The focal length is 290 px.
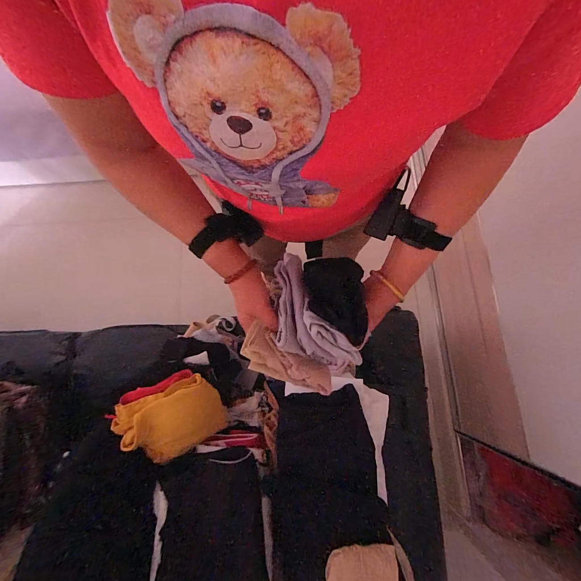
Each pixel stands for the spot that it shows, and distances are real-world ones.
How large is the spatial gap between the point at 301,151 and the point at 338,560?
1.825 ft

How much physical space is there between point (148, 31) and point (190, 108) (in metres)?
0.038

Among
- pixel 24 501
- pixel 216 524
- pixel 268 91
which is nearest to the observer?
pixel 268 91

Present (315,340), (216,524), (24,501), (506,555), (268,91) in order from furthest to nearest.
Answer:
(506,555)
(24,501)
(216,524)
(315,340)
(268,91)

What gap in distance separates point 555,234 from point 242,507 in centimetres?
87.3

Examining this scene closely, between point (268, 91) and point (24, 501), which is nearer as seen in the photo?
point (268, 91)

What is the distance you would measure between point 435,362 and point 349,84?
1.147 meters

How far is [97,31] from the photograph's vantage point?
6.25 inches

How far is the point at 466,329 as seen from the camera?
0.940 m

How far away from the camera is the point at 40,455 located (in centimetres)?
71.4

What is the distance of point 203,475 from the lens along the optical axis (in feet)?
1.801

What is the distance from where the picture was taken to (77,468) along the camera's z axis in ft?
1.866

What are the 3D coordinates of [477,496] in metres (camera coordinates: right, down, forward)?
(0.630, 0.693, 0.960)

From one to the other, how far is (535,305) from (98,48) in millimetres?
916

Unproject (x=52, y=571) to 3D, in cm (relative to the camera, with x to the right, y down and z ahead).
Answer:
(-39.1, 46.2, 47.0)

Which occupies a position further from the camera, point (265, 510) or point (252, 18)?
point (265, 510)

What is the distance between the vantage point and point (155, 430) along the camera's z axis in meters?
0.527

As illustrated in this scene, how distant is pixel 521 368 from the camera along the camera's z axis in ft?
2.449

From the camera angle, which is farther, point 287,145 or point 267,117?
point 287,145

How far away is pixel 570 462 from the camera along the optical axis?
617 millimetres

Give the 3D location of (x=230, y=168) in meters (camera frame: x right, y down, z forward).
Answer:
(-0.047, -0.096, 0.224)

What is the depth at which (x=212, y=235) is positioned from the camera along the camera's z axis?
0.379 m

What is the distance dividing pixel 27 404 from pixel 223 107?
0.888 meters
